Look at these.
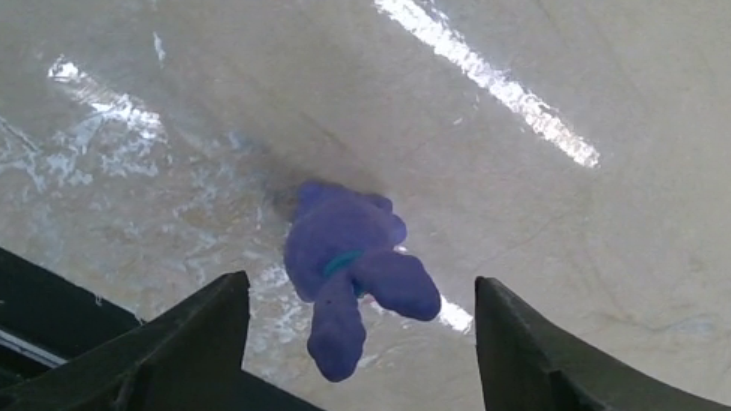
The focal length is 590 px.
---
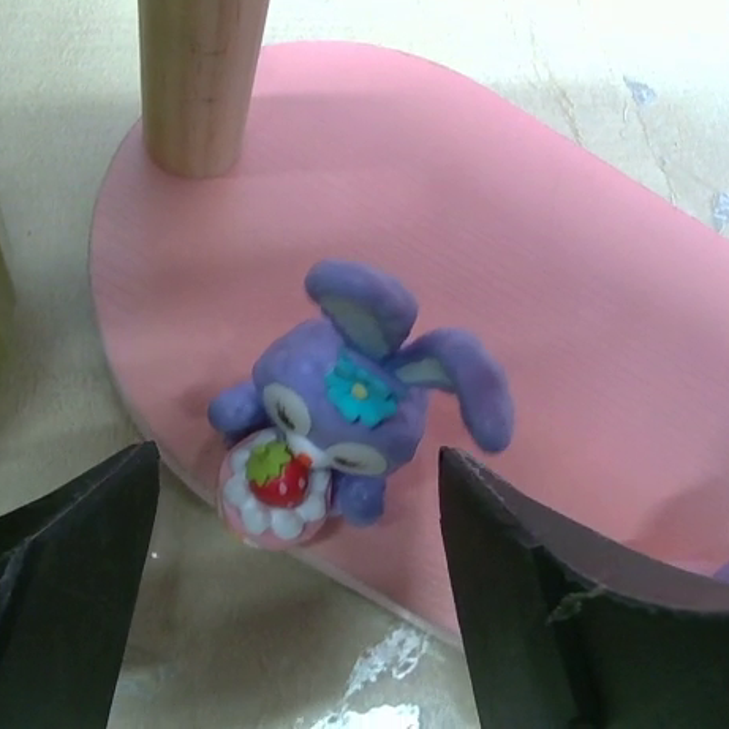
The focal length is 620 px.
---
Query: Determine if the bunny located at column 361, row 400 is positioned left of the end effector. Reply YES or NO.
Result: NO.
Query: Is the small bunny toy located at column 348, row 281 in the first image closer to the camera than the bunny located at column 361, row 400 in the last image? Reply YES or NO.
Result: NO.
